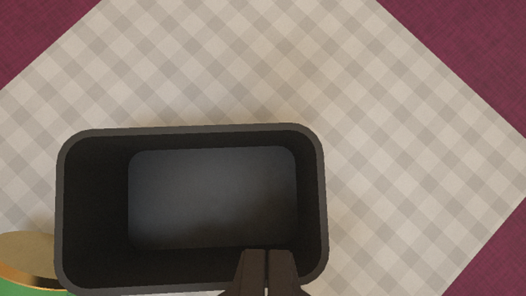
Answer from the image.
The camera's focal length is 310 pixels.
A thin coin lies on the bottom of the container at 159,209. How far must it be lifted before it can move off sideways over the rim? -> 3.3 inches
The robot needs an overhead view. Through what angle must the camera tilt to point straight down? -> 6°
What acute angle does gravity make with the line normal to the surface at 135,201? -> 0°
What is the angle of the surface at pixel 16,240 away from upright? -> 0°
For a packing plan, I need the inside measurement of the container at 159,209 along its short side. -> 3.1 inches
